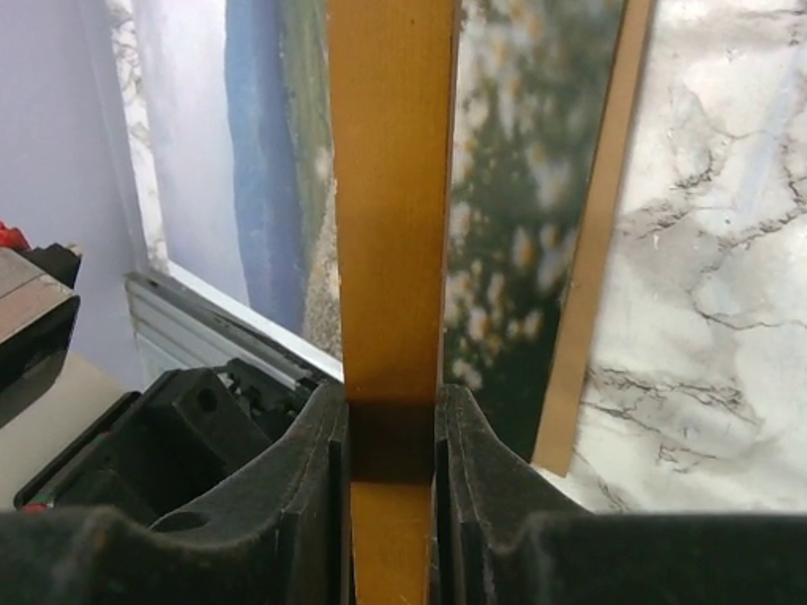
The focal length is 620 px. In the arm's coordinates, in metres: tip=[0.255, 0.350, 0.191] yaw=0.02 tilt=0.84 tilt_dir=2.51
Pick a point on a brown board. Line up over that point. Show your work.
Brown board: pixel (600, 251)
Going straight down, the gripper lands at: (676, 243)
Gap right in the image ≈ -0.033 m
Gap up in the image ≈ -0.009 m
Image right, in the arm's axes = (cos(yaw), sin(yaw)) = (cos(0.02), sin(0.02)) = (1.000, 0.020)
Image up, in the arm's axes = (-sin(yaw), cos(yaw)) = (-0.020, 1.000)
Move = gap right × image right + gap up × image up = -0.033 × (1.000, 0.020) + (-0.009) × (-0.020, 1.000) = (-0.033, -0.010) m
Target = tip + move = (0.255, 0.350) + (-0.033, -0.010) = (0.222, 0.340) m
Length of the move = √((-0.033)² + (-0.010)²) = 0.034 m
Lined up before moving (within 0.02 m)? 0.034 ≥ 0.02, so no
